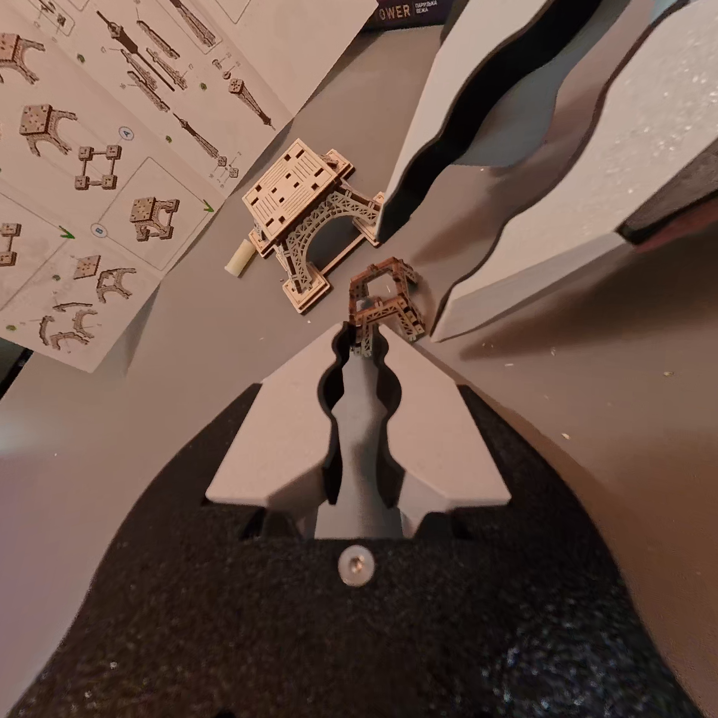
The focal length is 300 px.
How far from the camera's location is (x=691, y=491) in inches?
3.91

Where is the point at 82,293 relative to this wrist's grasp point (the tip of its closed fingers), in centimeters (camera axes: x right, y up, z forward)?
(-20.1, 3.3, 6.6)

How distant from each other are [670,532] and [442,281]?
0.126 meters

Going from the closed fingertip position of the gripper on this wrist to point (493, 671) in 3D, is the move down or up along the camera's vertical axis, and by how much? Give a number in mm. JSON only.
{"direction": "down", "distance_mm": 56}

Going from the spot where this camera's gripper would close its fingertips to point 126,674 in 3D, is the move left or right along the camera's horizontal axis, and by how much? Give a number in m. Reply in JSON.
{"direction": "left", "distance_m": 0.030}

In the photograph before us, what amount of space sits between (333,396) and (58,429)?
0.983 ft

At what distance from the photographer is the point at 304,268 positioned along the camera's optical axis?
6.77 inches

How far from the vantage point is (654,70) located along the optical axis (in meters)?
0.060

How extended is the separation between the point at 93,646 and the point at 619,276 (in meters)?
0.181

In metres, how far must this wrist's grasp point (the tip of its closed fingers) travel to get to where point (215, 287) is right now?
0.133

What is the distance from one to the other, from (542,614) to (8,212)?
1.046ft

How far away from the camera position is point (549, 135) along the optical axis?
0.149m

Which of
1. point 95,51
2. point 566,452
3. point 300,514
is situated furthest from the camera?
point 95,51

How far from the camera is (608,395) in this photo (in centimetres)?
11.5

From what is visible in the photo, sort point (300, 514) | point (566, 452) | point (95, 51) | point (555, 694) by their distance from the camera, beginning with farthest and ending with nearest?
point (95, 51) → point (566, 452) → point (300, 514) → point (555, 694)

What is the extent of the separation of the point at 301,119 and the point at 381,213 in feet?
0.550

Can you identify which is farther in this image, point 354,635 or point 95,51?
point 95,51

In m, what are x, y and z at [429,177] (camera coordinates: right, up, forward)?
(0.028, 0.071, 0.118)

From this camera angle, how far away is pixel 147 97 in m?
0.201

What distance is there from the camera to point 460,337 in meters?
0.142

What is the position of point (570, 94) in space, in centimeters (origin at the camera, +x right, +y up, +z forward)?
(10.5, 13.1, 14.9)

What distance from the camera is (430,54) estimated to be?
19.3cm

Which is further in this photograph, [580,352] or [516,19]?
[580,352]

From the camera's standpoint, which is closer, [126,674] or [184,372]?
[126,674]

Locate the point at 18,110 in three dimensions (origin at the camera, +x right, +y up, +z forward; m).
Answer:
(-0.205, 0.150, 0.182)

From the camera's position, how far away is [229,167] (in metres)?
0.230

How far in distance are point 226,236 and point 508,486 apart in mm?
247
